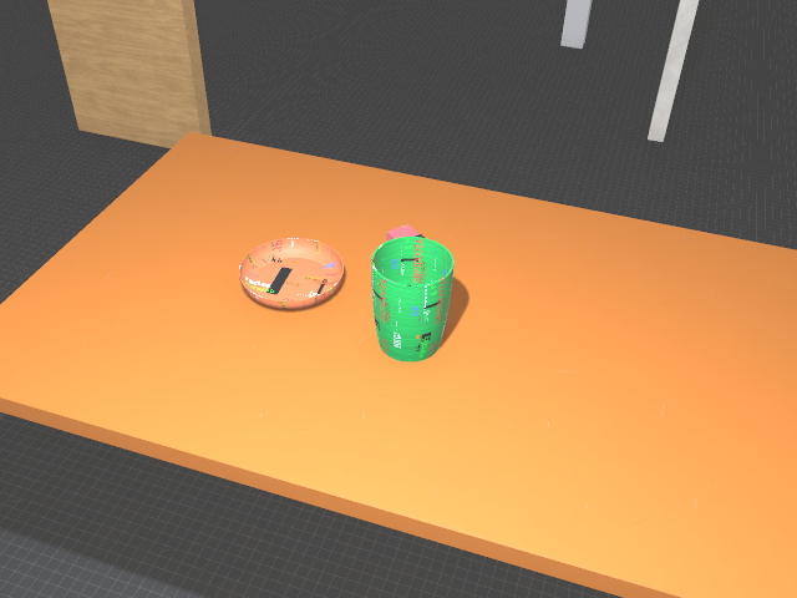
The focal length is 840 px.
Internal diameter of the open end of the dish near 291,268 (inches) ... 5.1
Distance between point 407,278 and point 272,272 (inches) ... 7.9
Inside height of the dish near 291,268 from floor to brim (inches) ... 0.9
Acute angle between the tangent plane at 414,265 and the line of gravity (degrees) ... 2
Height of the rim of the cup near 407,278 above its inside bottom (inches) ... 4.6
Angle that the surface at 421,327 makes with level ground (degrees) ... 86
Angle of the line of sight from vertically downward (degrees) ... 50
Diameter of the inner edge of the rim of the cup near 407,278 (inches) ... 3.4
